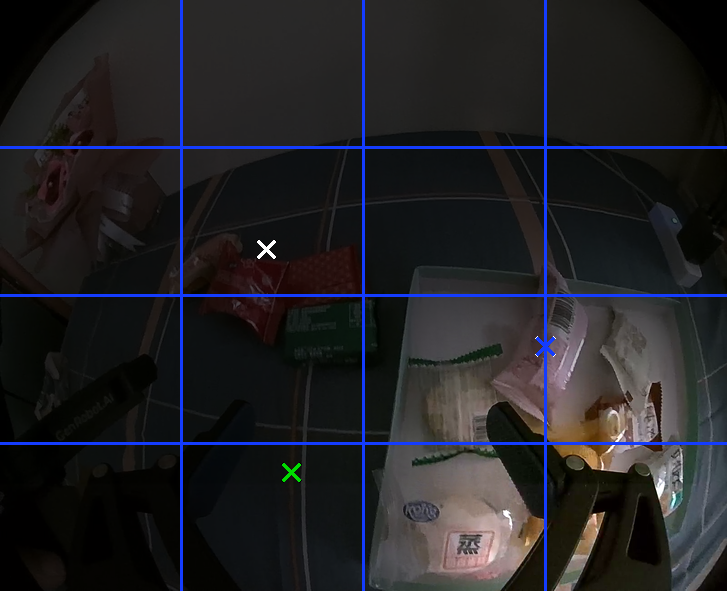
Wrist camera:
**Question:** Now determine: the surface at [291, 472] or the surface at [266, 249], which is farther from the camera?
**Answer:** The surface at [266, 249].

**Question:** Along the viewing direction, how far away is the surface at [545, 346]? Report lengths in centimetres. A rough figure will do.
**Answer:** 14 centimetres.

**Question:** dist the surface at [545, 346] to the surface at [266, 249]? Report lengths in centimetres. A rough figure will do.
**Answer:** 27 centimetres.

